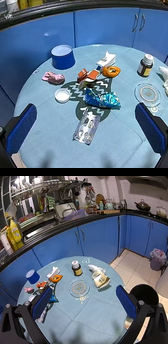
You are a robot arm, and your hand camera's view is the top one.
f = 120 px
Comparing the round blue table at pixel (51, 134) with the brown medicine bottle at pixel (145, 68), the object at greater depth is the brown medicine bottle.
In the real scene, the pink wrapper at pixel (53, 78) and the silver blister pack at pixel (86, 129) are separated by 16.3 cm, point to point.
The straight-line distance between the white cap at pixel (63, 95) and the round blue table at pixel (51, 134) is 10.9 cm.
